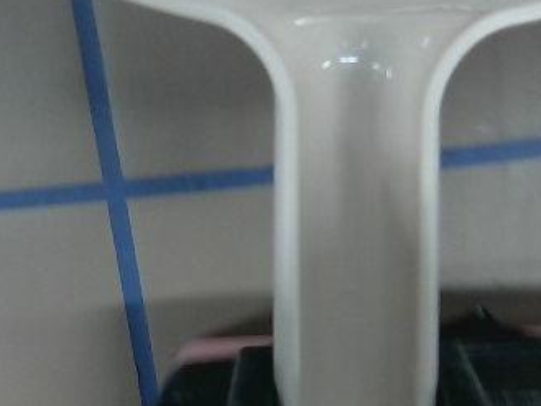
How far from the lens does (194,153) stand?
0.305m

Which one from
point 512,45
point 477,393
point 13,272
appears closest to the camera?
point 477,393

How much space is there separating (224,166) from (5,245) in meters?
0.096

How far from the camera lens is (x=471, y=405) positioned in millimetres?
119

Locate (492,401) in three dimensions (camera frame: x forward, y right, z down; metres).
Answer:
(0.247, 0.073, 0.065)

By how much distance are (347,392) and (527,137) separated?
189mm

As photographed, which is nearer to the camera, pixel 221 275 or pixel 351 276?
pixel 351 276

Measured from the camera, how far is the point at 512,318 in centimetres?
30.9

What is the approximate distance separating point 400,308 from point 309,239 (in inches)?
0.83

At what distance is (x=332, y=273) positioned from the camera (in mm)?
142

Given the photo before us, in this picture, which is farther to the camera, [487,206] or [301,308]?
[487,206]

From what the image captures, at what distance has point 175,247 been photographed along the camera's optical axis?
311 mm

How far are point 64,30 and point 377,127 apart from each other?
19.6 centimetres

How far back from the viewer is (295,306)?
0.141 m

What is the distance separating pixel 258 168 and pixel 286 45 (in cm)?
16.4

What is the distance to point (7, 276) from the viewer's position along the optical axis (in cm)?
31.6

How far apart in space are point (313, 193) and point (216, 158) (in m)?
0.166

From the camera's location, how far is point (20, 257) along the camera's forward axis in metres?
0.314

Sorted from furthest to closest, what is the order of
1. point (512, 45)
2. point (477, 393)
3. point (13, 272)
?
1. point (13, 272)
2. point (512, 45)
3. point (477, 393)

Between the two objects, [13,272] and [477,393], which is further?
[13,272]

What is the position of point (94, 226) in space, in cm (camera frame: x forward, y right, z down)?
(31.1, -7.1, 0.9)

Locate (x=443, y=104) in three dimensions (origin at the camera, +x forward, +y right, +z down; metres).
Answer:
(0.297, 0.068, -0.039)

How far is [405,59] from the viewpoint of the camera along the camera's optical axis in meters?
0.140
